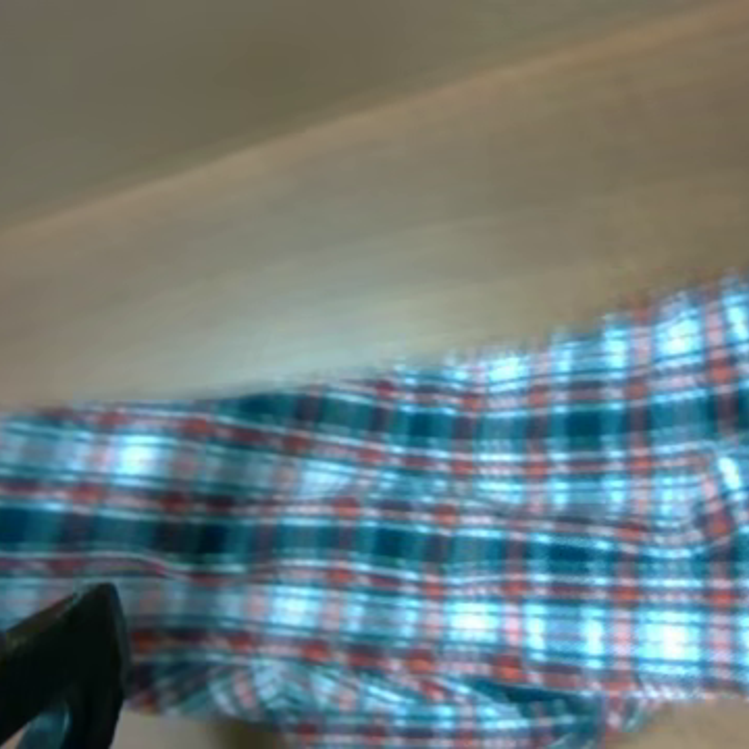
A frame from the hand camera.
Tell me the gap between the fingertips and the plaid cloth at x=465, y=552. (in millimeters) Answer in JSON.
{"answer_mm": 263}
